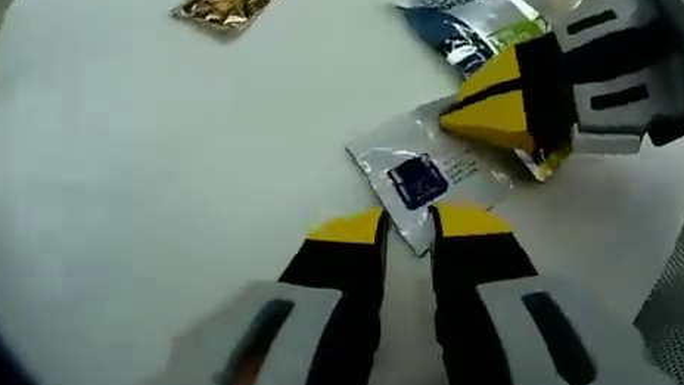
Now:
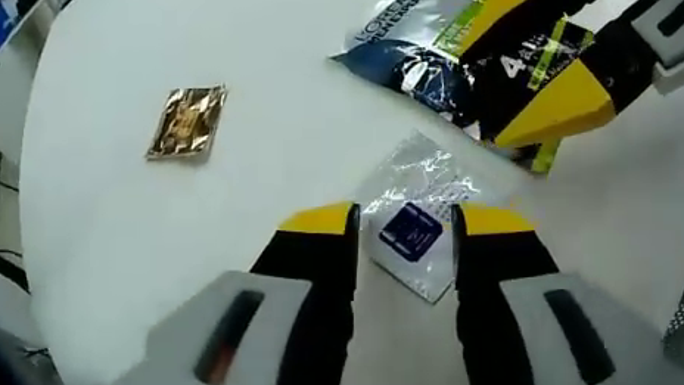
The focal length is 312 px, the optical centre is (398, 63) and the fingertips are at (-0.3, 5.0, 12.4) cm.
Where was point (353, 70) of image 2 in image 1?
[410, 23]
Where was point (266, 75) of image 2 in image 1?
out of view
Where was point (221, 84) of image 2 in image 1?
out of view
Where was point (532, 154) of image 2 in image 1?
[537, 162]
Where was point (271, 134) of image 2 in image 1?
[312, 43]
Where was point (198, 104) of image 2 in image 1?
out of view
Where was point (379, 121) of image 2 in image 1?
[420, 76]
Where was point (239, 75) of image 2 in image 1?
out of view
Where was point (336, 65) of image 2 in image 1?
[396, 13]
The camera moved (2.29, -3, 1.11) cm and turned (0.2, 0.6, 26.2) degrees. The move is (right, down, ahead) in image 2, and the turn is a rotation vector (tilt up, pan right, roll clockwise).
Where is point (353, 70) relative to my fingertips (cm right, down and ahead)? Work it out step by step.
In image 1: (410, 23)
Lens distortion: small
With the camera's turn undone = (410, 23) rotated by (-0.2, -0.6, -26.2) degrees = (388, 24)
Disparity in y = 24 − 70 = -46 px
Pixels from centre = 24 − 63 = -39 px
Depth = (focal length × move down − pixels from centre × move ahead) / disparity = (312 × (-3) − (-39) × 1.11) / (-46) = (-936 − (-43.29)) / (-46) = -892.71 / (-46) = 19.4 cm
Right of the camera = (x − centre x) × depth / focal length = (353 − 398) × 19.4 / 312 = -2.8 cm
Down from the camera = (y − centre y) × depth / focal length = (70 − 63) × 19.4 / 312 = 0.4 cm
Offset = (right, down, depth) − fingertips = (-2.8, 0.4, 19.4) − (-0.3, 5.0, 12.4) = (-2.5, -4.6, 7.0) cm
Between the fingers? no
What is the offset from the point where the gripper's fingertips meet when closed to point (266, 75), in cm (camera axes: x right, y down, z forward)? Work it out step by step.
In image 1: out of view, so can't triangulate
Estimated depth ≈ 20.8 cm
Right of the camera ≈ -9.5 cm
Down from the camera ≈ 0.9 cm
Offset = (right, down, depth) − fingertips = (-9.5, 0.9, 20.8) − (-0.3, 5.0, 12.4) = (-9.2, -4.1, 8.4) cm
Between the fingers? no
